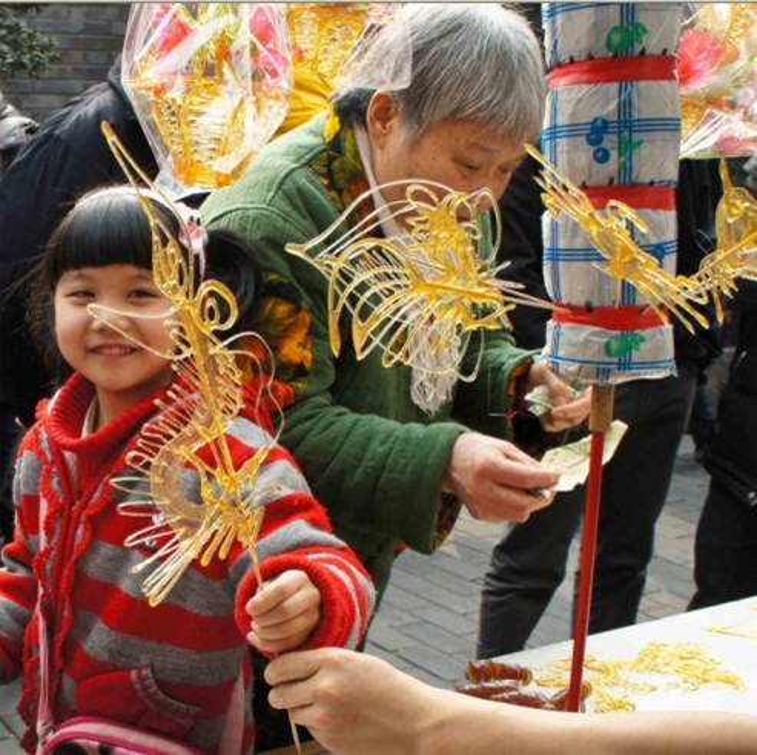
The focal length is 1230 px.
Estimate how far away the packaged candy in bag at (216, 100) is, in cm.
153.0
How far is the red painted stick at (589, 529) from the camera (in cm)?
132.0
